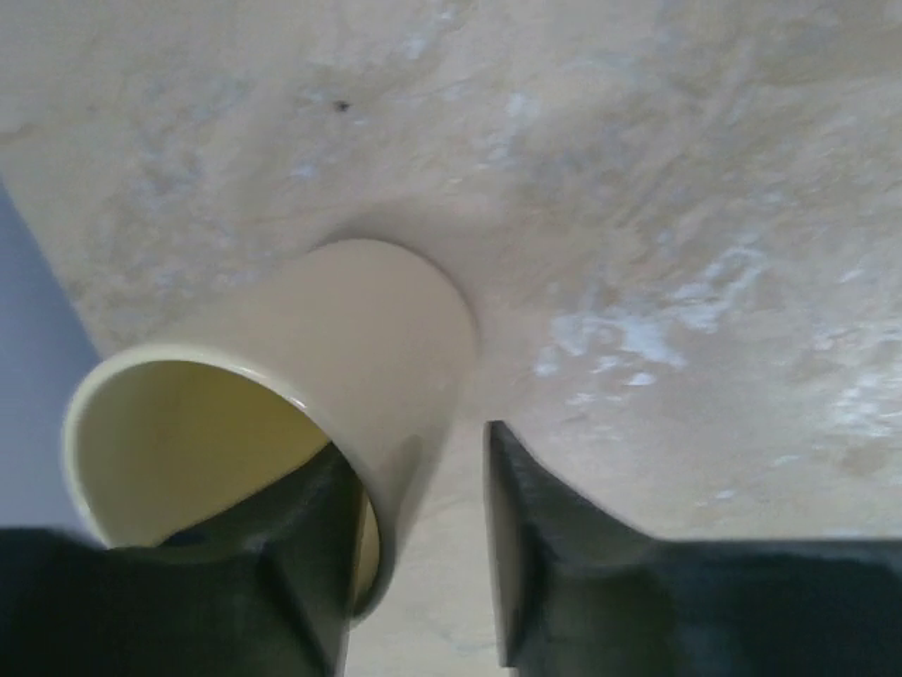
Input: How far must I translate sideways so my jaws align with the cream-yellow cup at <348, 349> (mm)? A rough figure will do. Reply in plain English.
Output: Just about 16 millimetres left.
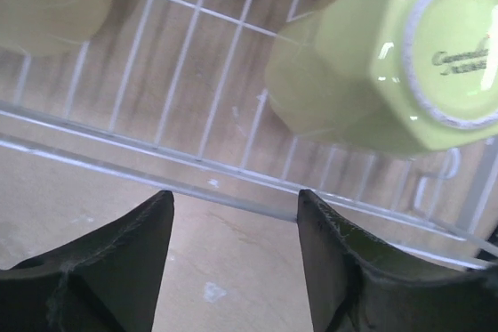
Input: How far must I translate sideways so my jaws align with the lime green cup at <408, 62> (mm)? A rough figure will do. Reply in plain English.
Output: Just about 53 millimetres right.
